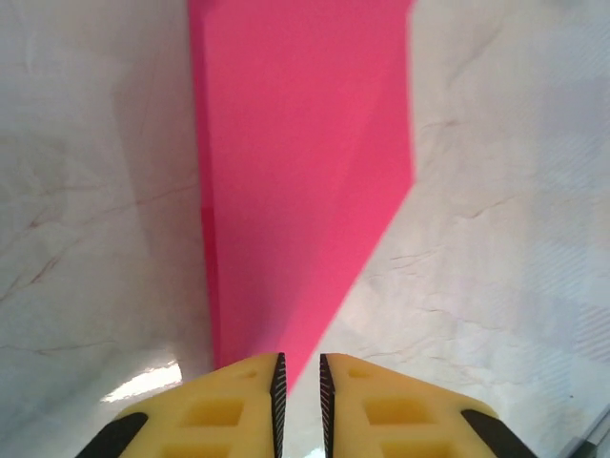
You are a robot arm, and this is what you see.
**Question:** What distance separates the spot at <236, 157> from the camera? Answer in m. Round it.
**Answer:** The spot at <236, 157> sits about 0.11 m away.

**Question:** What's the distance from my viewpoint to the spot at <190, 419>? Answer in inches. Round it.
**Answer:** Depth: 3 in.

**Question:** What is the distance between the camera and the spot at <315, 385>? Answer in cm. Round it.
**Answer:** Depth: 14 cm.

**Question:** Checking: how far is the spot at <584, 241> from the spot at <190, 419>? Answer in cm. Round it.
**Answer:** Estimated: 38 cm.

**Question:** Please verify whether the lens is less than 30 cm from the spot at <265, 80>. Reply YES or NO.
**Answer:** YES

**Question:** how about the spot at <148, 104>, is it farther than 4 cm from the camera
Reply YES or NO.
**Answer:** YES

